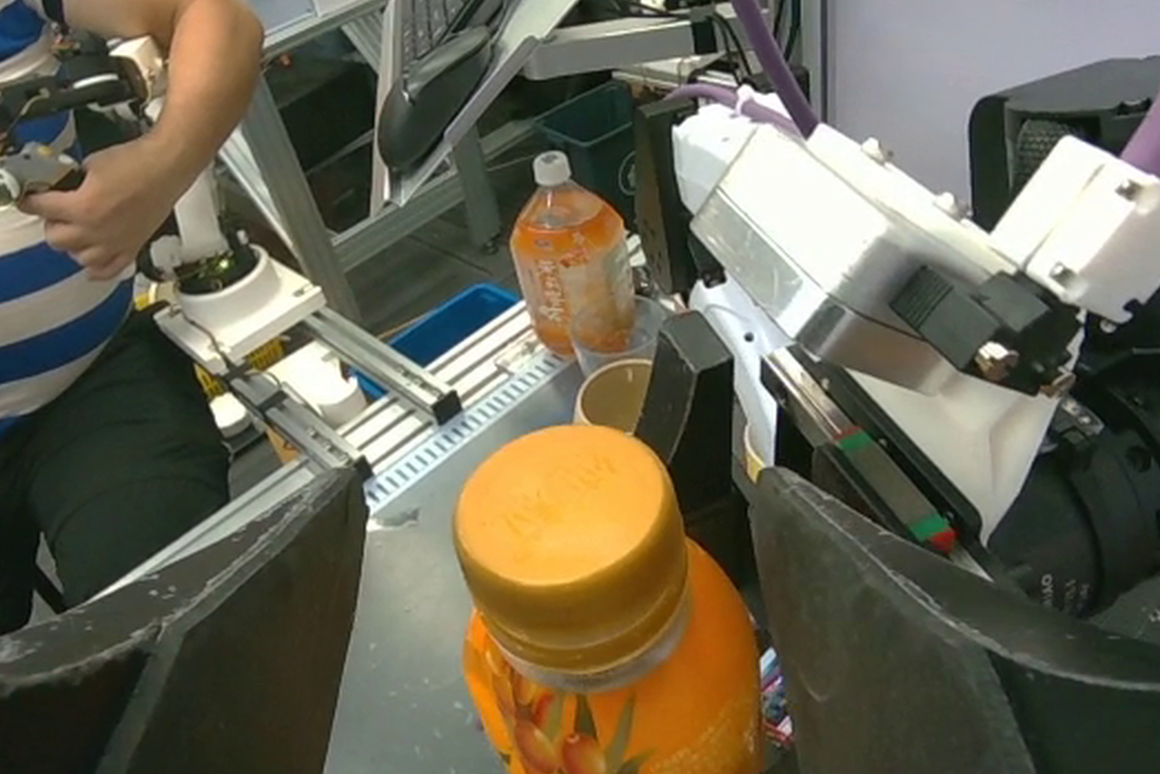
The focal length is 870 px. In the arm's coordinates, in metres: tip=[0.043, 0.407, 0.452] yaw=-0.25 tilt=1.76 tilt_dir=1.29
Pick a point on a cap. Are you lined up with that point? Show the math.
Cap: pixel (568, 531)
Going straight down, the gripper lands at: (550, 477)
Gap right in the image: about 0.002 m
Gap up in the image: about -0.013 m
Image right, in the arm's axes = (cos(yaw), sin(yaw)) = (cos(-0.25), sin(-0.25)) = (0.969, -0.247)
Image up, in the arm's axes = (-sin(yaw), cos(yaw)) = (0.247, 0.969)
Move = gap right * image right + gap up * image up = 0.002 * (0.969, -0.247) + (-0.013) * (0.247, 0.969) = (-0.001, -0.013) m
Target = tip + move = (0.043, 0.407) + (-0.001, -0.013) = (0.042, 0.394) m
Length of the move = sqrt((-0.001)^2 + (-0.013)^2) = 0.013 m
Lined up (within 0.02 m)? 0.013 < 0.02, so yes
